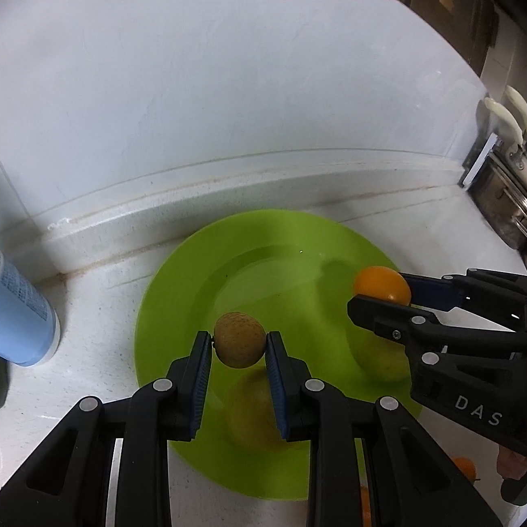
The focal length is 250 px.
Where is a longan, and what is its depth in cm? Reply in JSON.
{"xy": [240, 339], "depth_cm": 10.8}
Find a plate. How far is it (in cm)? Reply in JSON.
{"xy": [176, 292], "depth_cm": 16.7}
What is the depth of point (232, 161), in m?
0.187
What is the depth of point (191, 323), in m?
0.162
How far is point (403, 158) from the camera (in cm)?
25.6
